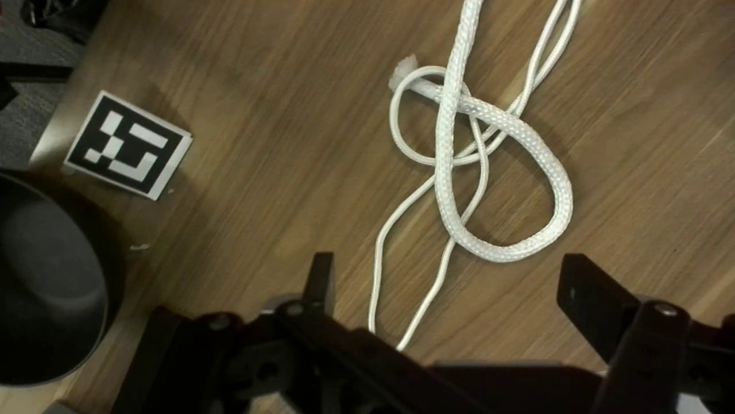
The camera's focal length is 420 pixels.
Query: Assess if the spot at (333, 92) is at a larger distance from the camera than the spot at (584, 378). (yes/no)
Result: Yes.
Query: Looking at this photo, what's the depth of the spot at (209, 249)? Reply in plain English.
Result: The depth is 0.379 meters.
Query: Camera distance of the spot at (22, 336)? Reply in plain English.
Result: Maybe 0.375 meters.
Query: What's the distance from my viewpoint to the brown table at (258, 172)? Reply in plain English.
Result: Estimated at 0.358 meters.
Query: Work out how far the spot at (315, 344) is from the camera's viewpoint. Reply in plain English.
Result: About 0.095 meters.
